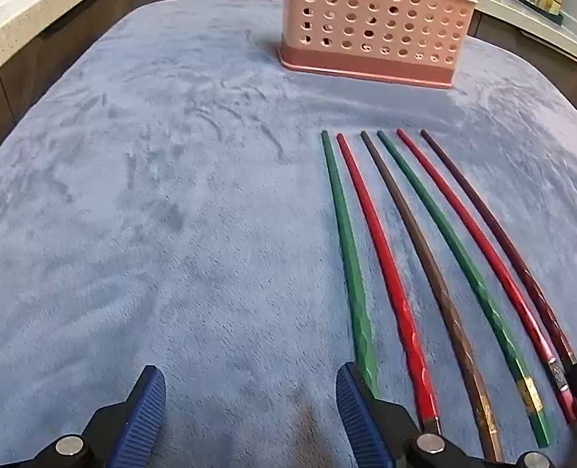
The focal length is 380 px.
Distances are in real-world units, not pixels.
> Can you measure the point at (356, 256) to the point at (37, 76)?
~445 mm
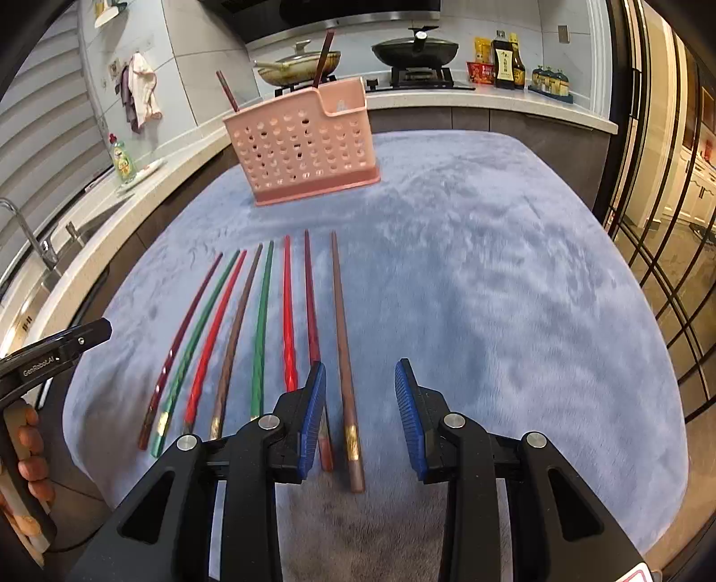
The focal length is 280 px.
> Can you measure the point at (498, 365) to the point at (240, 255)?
~281 mm
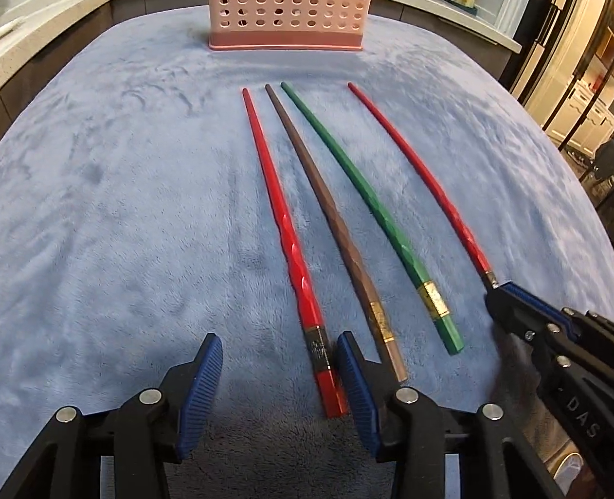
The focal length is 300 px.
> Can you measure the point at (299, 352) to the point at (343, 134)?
~155 mm
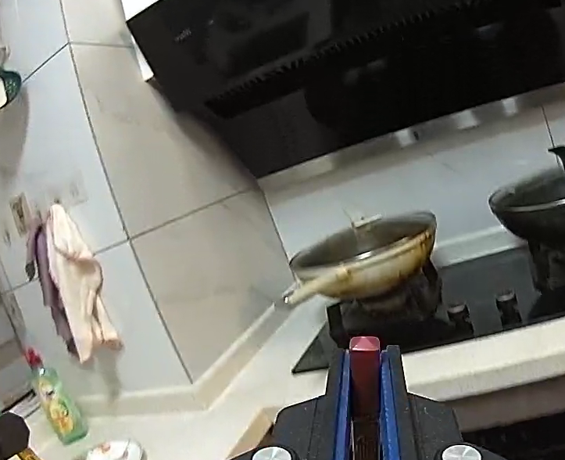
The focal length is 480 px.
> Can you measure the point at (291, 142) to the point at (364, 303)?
~449 mm
